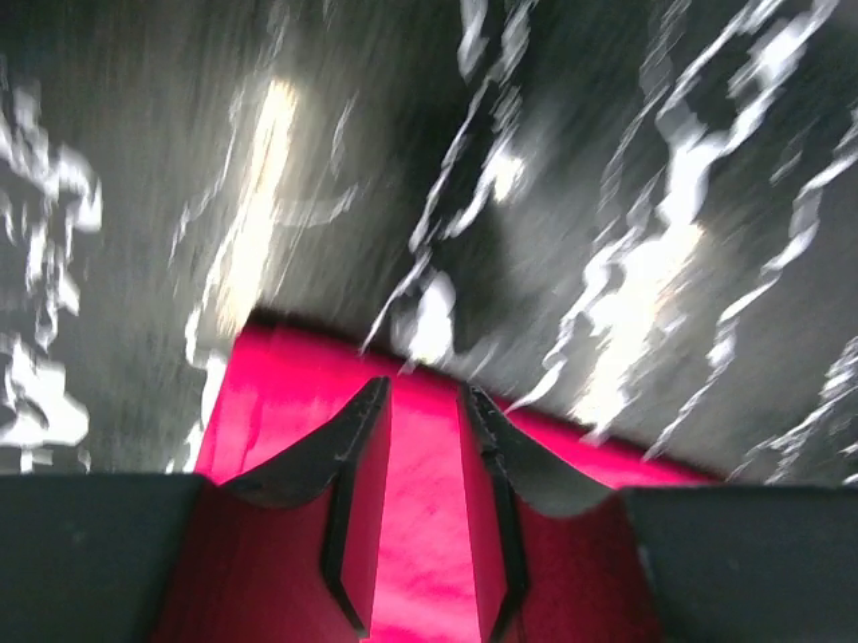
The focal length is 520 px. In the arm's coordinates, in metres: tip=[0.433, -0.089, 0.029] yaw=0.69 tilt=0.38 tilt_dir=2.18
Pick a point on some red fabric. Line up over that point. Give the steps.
Red fabric: at (424, 586)
Going straight down, the gripper lands at: (423, 366)
Offset right in the image ≈ 0.001 m
Offset up in the image ≈ -0.096 m
Image right, in the arm's axes = (cos(yaw), sin(yaw)) = (cos(0.69), sin(0.69)) = (0.771, 0.637)
Image up, in the arm's axes = (-sin(yaw), cos(yaw)) = (-0.637, 0.771)
Move = offset right × image right + offset up × image up = 0.001 × (0.771, 0.637) + (-0.096) × (-0.637, 0.771) = (0.062, -0.073) m
Goal = tip + move = (0.433, -0.089) + (0.062, -0.073) = (0.495, -0.162) m
Distance to move = √(0.062² + (-0.073)²) = 0.096 m
Lined up before moving (within 0.02 m)? 0.096 ≥ 0.02, so no
